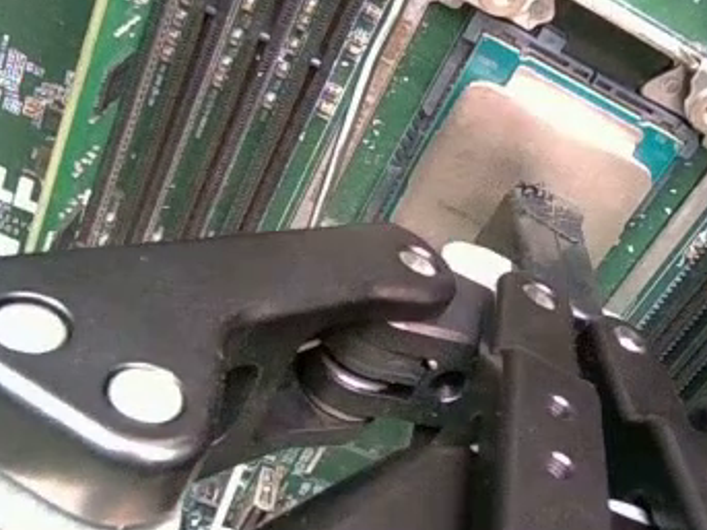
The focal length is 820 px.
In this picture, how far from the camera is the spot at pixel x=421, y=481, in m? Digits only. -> 0.081
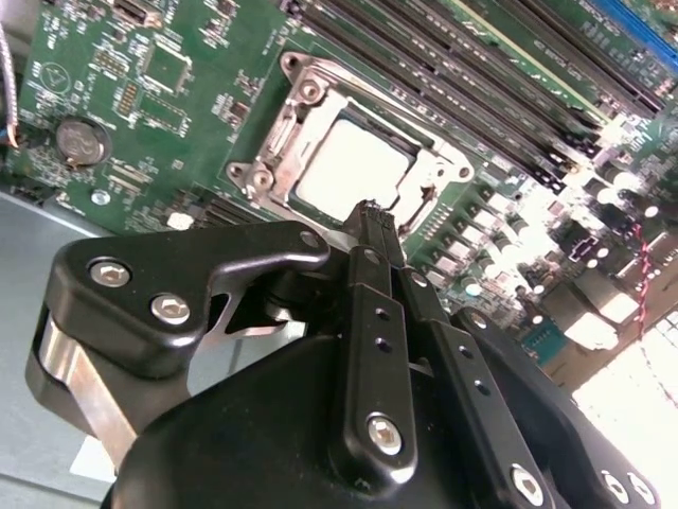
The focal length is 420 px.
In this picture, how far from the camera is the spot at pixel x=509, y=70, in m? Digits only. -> 0.177
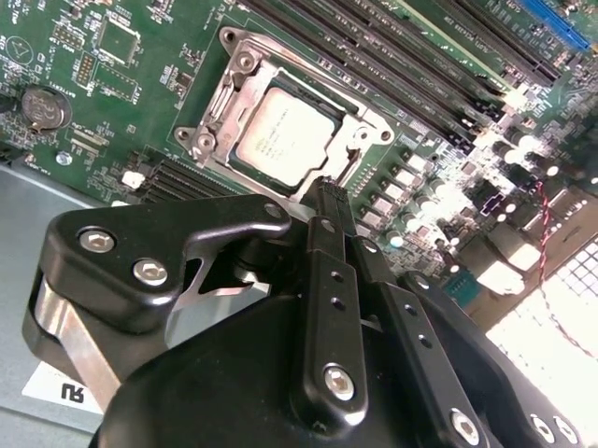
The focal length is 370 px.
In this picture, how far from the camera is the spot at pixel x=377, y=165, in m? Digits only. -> 0.211
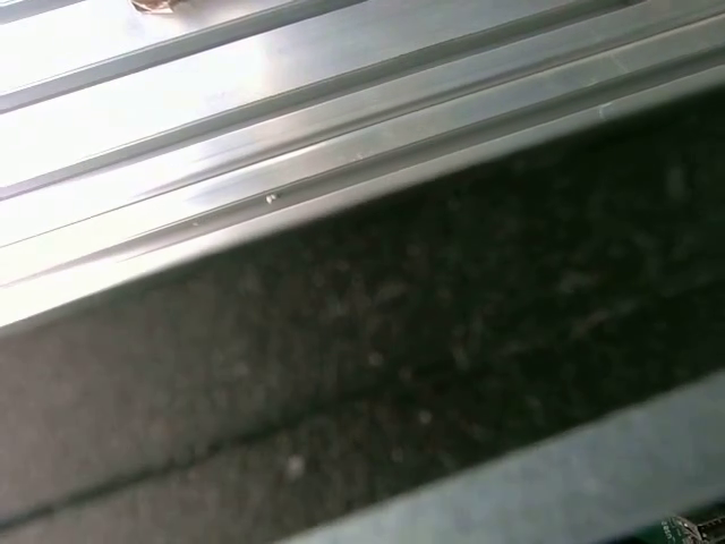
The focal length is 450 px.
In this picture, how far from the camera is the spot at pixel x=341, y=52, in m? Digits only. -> 0.199
